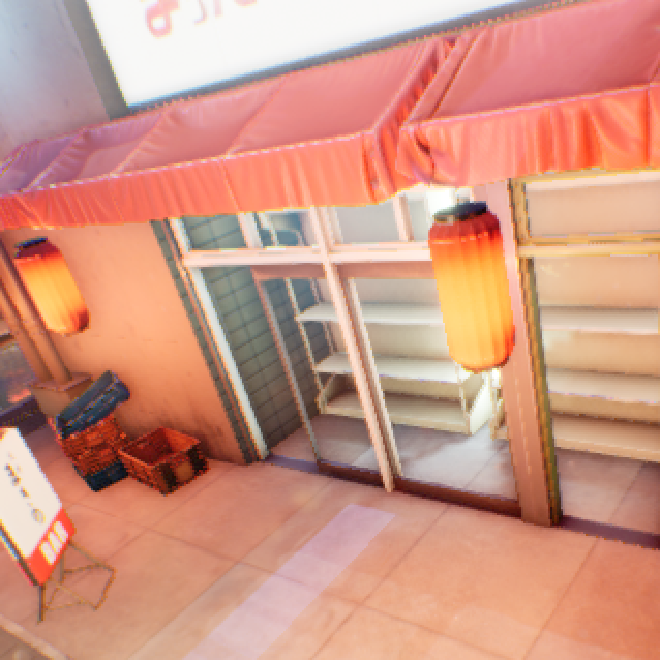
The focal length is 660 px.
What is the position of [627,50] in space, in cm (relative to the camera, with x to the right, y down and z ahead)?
(141, -127, 324)

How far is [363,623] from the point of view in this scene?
16.2ft

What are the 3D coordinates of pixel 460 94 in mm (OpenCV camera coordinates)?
(712, -1196, 3711)

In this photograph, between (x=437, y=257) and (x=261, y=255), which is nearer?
(x=437, y=257)

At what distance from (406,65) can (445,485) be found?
370 cm

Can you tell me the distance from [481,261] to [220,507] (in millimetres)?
4566

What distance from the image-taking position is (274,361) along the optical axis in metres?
8.25

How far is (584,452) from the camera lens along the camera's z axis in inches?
249

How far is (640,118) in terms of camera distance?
2.81m

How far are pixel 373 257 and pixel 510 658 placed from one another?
328 cm

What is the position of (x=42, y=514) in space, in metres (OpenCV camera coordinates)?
(-2.57, 1.72, 6.16)

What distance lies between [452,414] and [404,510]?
5.55 ft

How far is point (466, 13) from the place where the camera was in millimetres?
4418

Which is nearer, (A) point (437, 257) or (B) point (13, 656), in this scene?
(A) point (437, 257)

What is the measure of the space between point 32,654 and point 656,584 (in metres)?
5.31

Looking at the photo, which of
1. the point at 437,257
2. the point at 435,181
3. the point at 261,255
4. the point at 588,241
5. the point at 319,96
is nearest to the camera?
the point at 435,181

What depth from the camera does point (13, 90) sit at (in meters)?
7.63

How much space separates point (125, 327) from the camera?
8.34 meters

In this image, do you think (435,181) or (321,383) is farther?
(321,383)

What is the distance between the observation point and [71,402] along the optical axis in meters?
9.24

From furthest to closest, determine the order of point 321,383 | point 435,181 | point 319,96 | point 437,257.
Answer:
point 321,383 > point 319,96 > point 437,257 > point 435,181

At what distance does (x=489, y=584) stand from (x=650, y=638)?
4.31 ft

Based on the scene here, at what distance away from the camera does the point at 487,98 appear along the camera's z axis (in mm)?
3626
